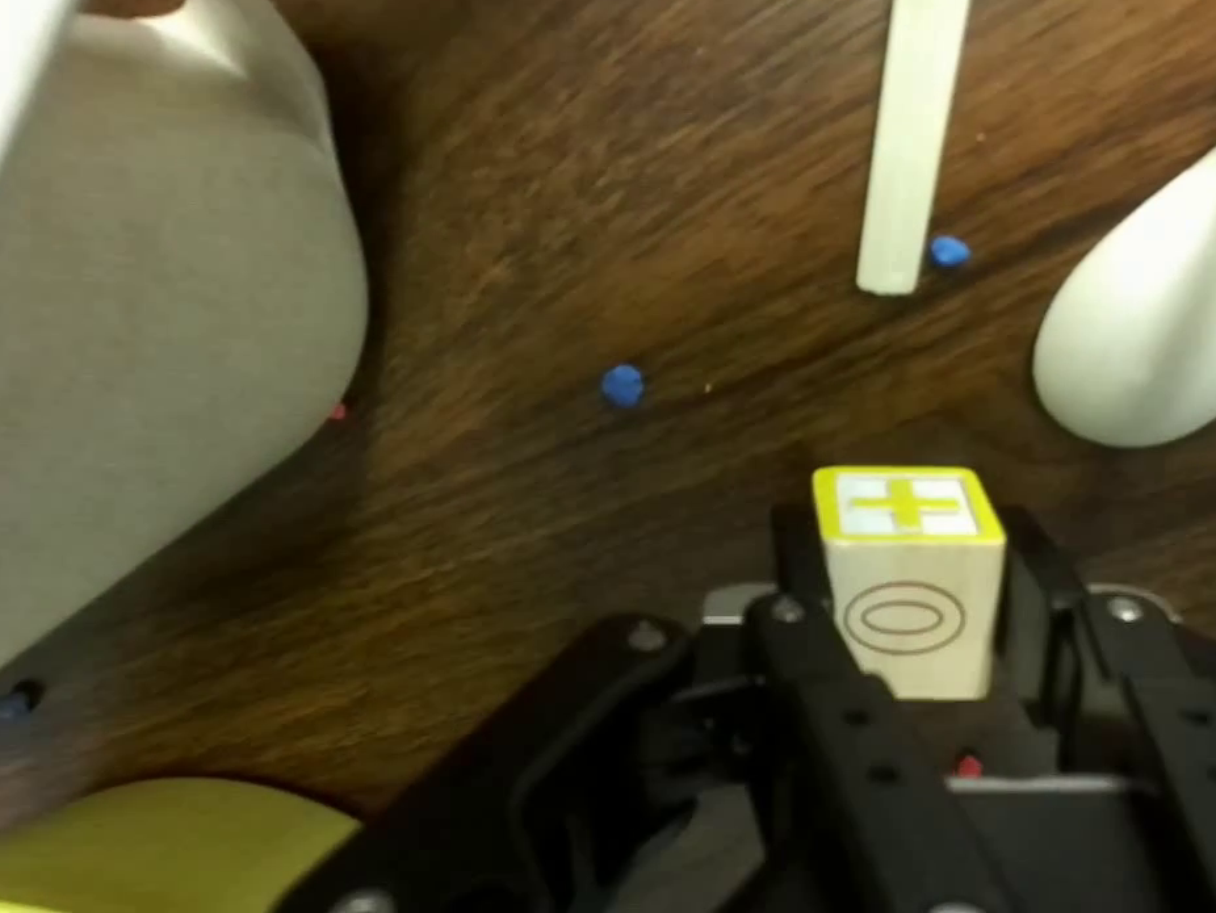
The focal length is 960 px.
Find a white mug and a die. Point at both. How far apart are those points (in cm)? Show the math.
White mug: pixel (128, 314), depth: about 10.3 cm
Die: pixel (914, 612), depth: about 15.6 cm
Difference in the image plane: about 10.3 cm
Depth difference = 15.6 - 10.3 = 5.3 cm
Distance = sqrt(difference in the image plane^2 + depth difference^2) = sqrt(10.3^2 + 5.3^2) = 11.6 cm
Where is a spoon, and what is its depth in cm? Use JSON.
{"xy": [1161, 314], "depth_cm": 15.9}
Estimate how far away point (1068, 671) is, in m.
0.130
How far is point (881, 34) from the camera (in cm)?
15.0
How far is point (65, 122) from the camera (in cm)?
9.1
